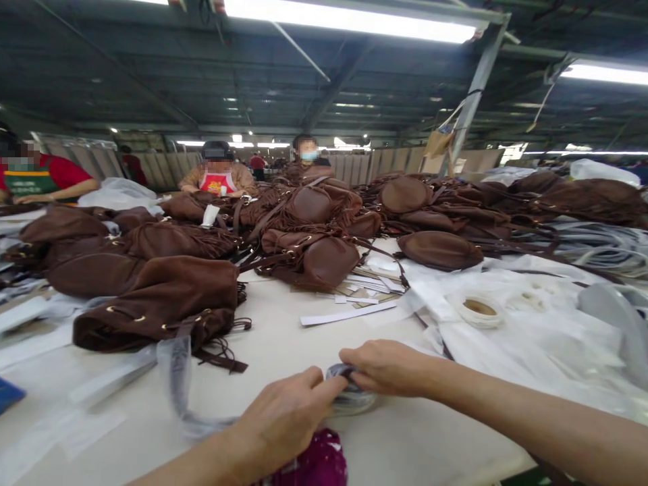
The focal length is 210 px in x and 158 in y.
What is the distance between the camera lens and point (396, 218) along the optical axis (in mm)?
931

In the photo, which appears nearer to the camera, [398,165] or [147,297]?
[147,297]

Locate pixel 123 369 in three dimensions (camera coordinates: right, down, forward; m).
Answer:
(-0.287, 0.241, 0.289)

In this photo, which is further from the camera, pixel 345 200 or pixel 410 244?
pixel 345 200

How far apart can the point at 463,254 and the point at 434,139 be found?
120.1cm

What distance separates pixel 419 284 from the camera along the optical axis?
0.497 meters

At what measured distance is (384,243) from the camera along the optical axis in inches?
32.59

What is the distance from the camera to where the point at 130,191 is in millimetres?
1201

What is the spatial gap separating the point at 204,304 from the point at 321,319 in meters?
0.223

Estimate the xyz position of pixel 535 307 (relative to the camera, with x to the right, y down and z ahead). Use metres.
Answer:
(0.431, 0.175, 0.463)

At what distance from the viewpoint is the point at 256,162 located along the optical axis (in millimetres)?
7189

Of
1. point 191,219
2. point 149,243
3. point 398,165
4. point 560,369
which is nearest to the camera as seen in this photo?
point 560,369

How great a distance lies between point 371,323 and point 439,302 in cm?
15.4

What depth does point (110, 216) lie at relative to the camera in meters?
0.717

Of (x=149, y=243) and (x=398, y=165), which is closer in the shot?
(x=149, y=243)

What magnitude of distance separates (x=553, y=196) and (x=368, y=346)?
1.031 meters

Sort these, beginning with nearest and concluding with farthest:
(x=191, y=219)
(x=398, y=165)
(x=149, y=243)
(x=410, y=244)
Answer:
(x=149, y=243)
(x=410, y=244)
(x=191, y=219)
(x=398, y=165)

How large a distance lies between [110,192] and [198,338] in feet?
4.496

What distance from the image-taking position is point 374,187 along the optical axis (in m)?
1.430

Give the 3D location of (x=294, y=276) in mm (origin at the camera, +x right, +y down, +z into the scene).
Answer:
(-69, 106, 498)

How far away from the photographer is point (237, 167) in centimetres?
162.5

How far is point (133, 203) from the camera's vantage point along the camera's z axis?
1.096 metres

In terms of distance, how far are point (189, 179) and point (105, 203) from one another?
0.672m
